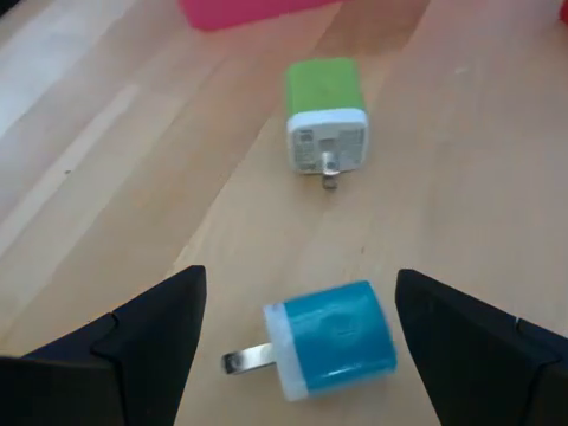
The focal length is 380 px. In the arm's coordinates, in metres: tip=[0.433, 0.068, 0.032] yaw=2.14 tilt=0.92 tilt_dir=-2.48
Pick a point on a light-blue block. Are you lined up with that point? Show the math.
Light-blue block: at (335, 343)
Spot straight below the gripper: (301, 297)
Gap right in the image ≈ 0.010 m
Gap up in the image ≈ -0.015 m
Image right, in the arm's axes = (cos(yaw), sin(yaw)) = (cos(2.14), sin(2.14)) = (-0.539, 0.842)
Image up, in the arm's axes = (-sin(yaw), cos(yaw)) = (-0.842, -0.539)
Move = gap right × image right + gap up × image up = 0.010 × (-0.539, 0.842) + (-0.015) × (-0.842, -0.539) = (0.007, 0.017) m
Target = tip + move = (0.433, 0.068) + (0.007, 0.017) = (0.440, 0.085) m
Distance to move = √(0.007² + 0.017²) = 0.018 m
Lined up (within 0.02 m)? 0.018 < 0.02, so yes
